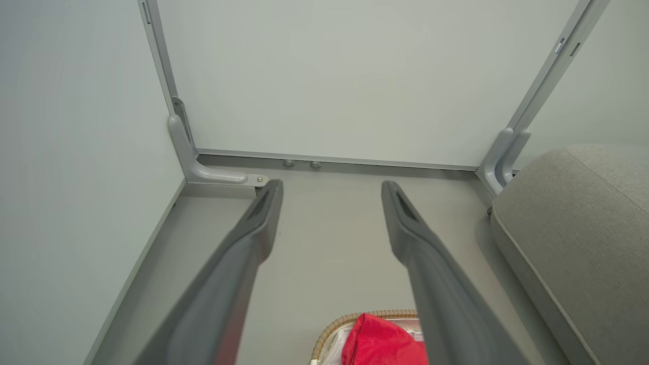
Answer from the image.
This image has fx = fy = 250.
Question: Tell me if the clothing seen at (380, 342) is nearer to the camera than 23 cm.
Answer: no

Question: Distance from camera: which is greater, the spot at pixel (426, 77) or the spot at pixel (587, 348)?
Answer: the spot at pixel (426, 77)

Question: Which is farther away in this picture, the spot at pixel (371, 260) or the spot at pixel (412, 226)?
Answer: the spot at pixel (371, 260)

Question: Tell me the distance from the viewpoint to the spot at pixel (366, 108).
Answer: approximately 68.2 cm

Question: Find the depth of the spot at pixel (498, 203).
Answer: approximately 62.2 cm

